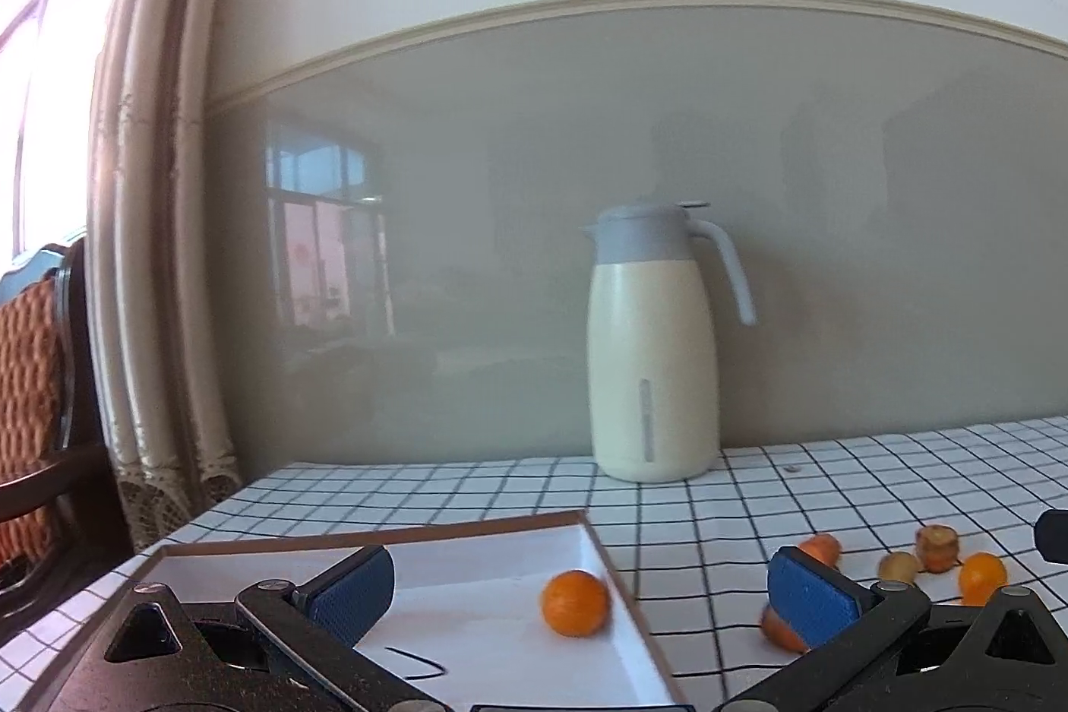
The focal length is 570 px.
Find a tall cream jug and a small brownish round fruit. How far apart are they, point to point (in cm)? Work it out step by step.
Tall cream jug: pixel (653, 374), depth ≈ 52.5 cm
Small brownish round fruit: pixel (831, 545), depth ≈ 34.5 cm
Offset across the image ≈ 15.9 cm
Depth offset = 52.5 - 34.5 = 18.0 cm
Total distance = √(offset across the image² + depth offset²) = √(15.9² + 18.0²) = 24.0 cm
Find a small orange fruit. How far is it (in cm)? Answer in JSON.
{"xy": [573, 597], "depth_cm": 30.2}
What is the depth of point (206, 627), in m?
0.078
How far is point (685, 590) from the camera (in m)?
0.357
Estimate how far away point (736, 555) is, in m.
0.399
